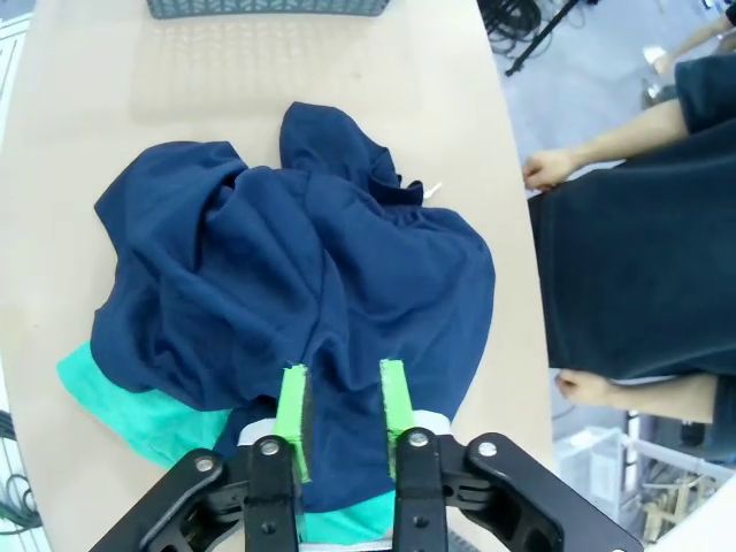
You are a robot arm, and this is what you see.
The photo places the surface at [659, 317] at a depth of 449 mm.
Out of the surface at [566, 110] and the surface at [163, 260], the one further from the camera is the surface at [566, 110].
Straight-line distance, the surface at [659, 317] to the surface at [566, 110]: 1492 mm.
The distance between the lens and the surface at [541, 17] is 1623 mm.
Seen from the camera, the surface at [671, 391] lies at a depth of 494 mm.
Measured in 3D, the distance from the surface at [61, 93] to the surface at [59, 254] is 181 mm.
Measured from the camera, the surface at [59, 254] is 328 mm away.
